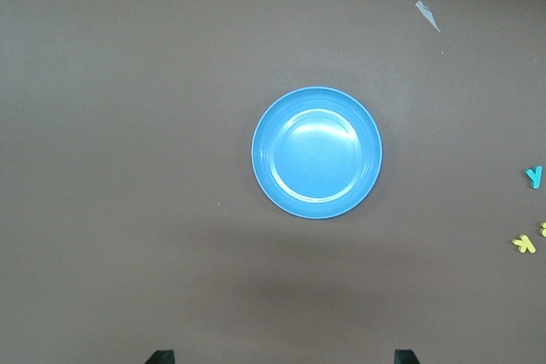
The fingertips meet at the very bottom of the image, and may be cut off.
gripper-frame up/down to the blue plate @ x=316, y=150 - up 0.129m
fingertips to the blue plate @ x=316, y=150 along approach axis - 0.421m
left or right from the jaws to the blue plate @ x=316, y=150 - right
